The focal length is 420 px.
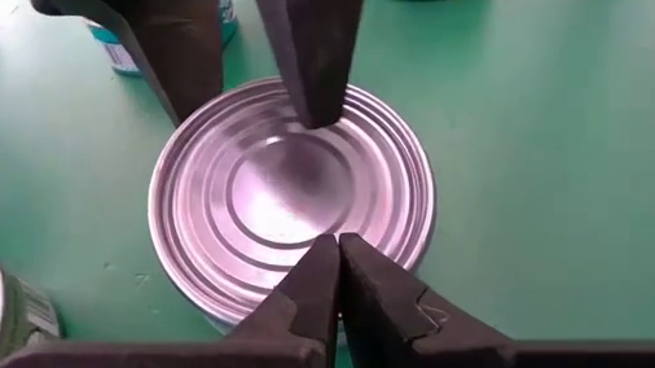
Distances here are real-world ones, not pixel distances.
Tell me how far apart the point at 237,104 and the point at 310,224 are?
0.045 meters

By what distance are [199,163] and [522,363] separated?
11.1 cm

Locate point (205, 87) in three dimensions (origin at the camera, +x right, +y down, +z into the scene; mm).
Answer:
(-43, -33, 142)

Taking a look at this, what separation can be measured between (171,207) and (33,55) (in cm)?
15.6

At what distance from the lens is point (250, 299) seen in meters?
0.113

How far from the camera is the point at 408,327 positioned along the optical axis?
63 millimetres

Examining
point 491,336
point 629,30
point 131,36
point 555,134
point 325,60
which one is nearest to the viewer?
point 491,336

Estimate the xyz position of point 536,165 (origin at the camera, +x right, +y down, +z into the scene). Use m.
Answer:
(0.074, -0.007, 0.153)

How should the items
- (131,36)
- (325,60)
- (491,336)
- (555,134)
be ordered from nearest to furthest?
(491,336), (325,60), (131,36), (555,134)

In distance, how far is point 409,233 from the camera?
0.116 metres

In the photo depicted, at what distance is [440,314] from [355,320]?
0.025 meters

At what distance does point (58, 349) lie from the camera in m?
0.033

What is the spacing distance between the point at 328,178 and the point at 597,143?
10.0cm

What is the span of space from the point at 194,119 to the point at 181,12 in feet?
0.140

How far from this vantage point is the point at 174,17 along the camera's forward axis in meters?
0.139

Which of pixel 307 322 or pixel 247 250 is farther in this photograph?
pixel 247 250

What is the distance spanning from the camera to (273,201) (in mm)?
130

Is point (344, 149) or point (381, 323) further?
point (344, 149)

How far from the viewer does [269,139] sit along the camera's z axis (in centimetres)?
13.7

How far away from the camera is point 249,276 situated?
11.8 centimetres

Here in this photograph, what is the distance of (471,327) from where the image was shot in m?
0.062

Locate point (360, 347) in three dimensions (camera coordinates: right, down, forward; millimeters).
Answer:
(6, 33, 84)

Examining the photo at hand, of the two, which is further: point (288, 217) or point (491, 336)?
point (288, 217)
